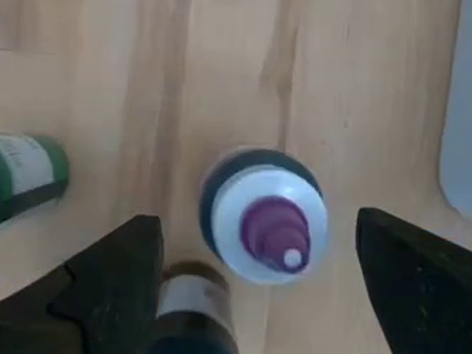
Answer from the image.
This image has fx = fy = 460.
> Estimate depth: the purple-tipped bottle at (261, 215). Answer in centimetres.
10 centimetres
